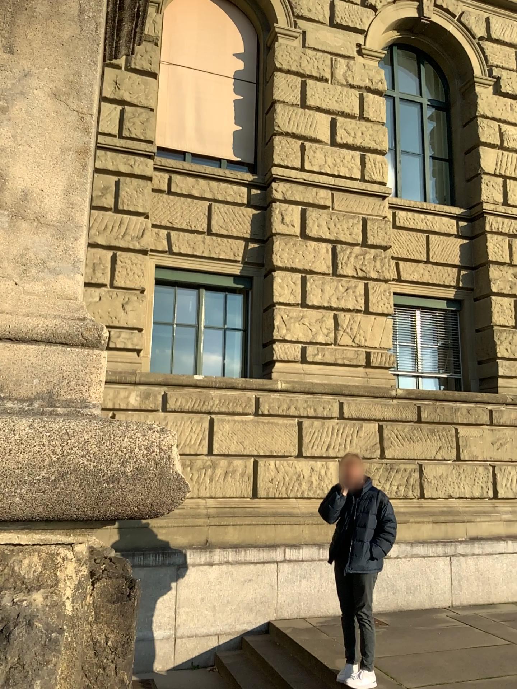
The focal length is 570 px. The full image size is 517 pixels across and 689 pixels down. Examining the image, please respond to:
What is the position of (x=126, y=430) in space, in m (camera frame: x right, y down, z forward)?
(-0.19, 0.14, 0.84)

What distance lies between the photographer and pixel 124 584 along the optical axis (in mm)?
985

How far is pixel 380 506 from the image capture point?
15.9 ft

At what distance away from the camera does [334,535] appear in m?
4.96

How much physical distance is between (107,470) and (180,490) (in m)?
0.11

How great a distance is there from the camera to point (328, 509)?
4.98 metres

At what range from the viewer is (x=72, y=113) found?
1.10m

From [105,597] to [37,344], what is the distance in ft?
1.43

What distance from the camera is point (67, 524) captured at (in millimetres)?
920

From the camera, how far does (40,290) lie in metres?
1.02

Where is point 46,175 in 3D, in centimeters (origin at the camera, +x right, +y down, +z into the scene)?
(-39, -30, 106)

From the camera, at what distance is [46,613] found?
0.85 m

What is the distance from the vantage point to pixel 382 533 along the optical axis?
15.7 ft

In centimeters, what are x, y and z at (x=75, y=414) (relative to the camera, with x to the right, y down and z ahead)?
(-28, 12, 88)

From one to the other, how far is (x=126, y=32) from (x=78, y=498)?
1.24 meters
